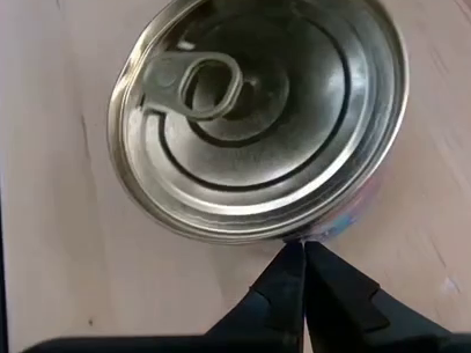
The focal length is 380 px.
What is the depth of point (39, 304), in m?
0.154
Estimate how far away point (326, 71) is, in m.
0.107
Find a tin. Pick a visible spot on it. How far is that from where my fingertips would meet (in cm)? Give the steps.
Where the fingertips would meet: at (305, 258), depth ≈ 10.9 cm
Tin: at (259, 94), depth ≈ 11.1 cm
Forward = object depth - fingertip depth = 11.1 - 10.9 = 0.2 cm
Right of the fingertips ≈ -1.3 cm
Down from the fingertips ≈ -4.8 cm
Distance = √(forward² + right² + down²) = √(0.2² + (-1.3)² + (-4.8)²) = 5.0 cm
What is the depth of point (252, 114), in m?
0.110
